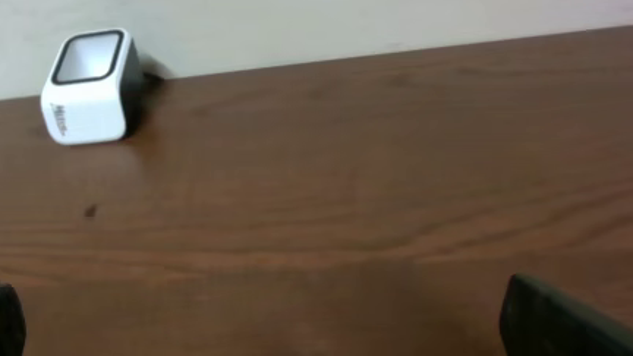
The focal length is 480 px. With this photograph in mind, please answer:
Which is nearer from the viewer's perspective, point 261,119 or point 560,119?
point 560,119

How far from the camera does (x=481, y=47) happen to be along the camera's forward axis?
588mm

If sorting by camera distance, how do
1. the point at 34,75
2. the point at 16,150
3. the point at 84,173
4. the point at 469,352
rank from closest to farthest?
the point at 469,352
the point at 84,173
the point at 16,150
the point at 34,75

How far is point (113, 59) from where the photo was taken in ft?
1.57

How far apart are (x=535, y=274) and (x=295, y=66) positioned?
0.39 m

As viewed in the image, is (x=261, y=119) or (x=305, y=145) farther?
(x=261, y=119)

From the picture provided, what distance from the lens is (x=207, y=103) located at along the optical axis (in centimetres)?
53.8

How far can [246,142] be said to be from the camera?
0.46m

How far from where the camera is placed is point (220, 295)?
12.17 inches

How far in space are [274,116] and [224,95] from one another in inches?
3.42

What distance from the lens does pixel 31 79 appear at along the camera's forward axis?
59.4 cm

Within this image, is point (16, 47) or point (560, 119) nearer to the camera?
point (560, 119)

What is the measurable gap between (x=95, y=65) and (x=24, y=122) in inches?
5.91

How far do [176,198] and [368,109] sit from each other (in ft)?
0.71

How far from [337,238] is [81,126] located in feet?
1.00

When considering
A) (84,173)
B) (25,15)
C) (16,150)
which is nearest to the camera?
(84,173)

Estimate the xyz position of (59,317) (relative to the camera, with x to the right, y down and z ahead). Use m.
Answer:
(-0.171, 0.093, 0.301)

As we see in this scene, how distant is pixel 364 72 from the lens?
56.3 cm

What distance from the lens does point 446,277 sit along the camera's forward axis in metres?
0.31

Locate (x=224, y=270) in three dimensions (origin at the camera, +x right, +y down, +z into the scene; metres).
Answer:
(-0.064, 0.064, 0.327)

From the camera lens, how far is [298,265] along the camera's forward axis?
0.33 m

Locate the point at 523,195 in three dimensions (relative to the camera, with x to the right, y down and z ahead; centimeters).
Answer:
(14.9, 1.2, 36.8)

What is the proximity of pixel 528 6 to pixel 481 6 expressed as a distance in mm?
53
